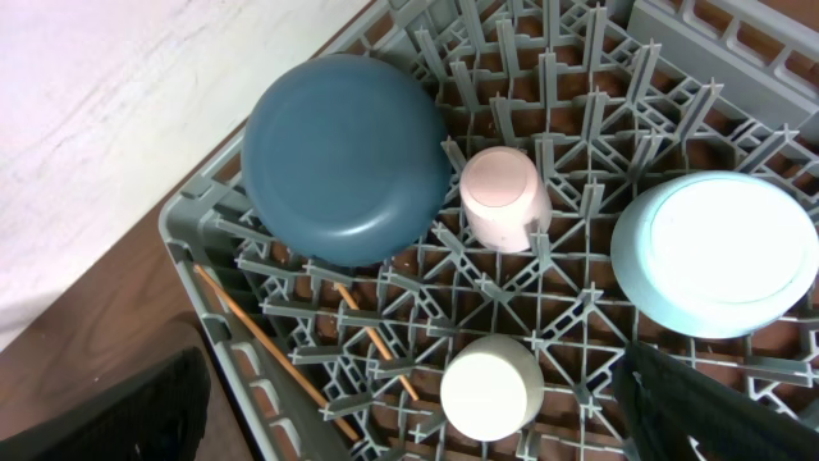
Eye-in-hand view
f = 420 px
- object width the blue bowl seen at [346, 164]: 180 mm
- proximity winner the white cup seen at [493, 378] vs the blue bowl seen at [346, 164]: The white cup
